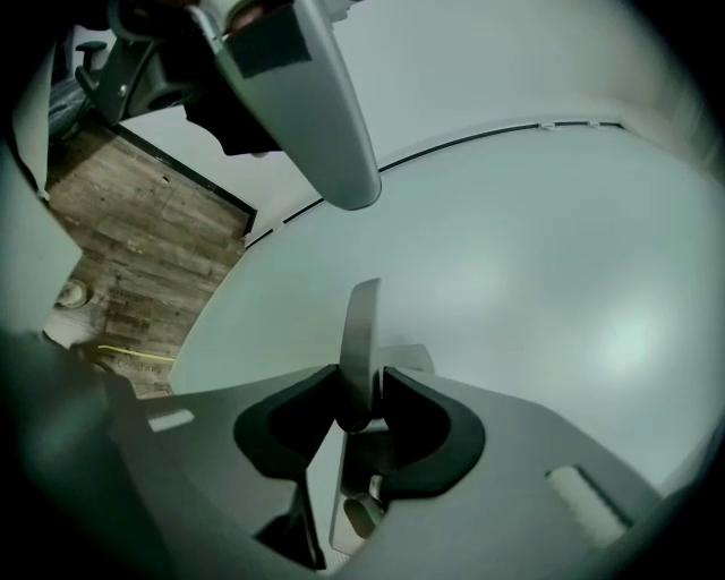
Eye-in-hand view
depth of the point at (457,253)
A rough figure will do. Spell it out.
Three hundred eighty-six millimetres
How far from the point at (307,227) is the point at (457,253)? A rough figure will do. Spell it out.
Five hundred eighty-four millimetres
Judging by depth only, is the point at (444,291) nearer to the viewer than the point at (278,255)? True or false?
True
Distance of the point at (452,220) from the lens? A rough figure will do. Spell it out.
Four hundred eleven millimetres
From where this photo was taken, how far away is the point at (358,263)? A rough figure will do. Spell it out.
Five hundred sixteen millimetres
